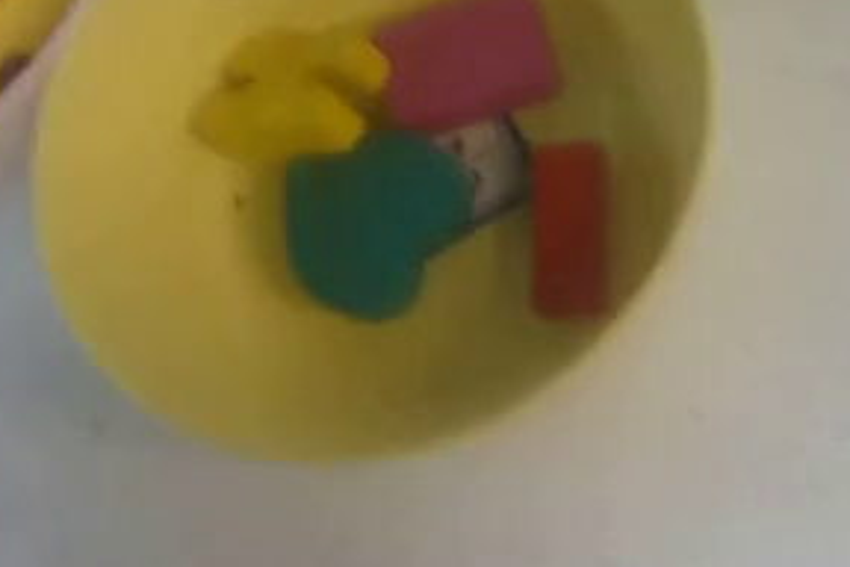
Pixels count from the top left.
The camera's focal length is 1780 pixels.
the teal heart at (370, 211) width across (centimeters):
3.2
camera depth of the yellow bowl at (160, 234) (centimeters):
34.0
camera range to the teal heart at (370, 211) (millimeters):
334
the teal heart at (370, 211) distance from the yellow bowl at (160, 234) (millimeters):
41
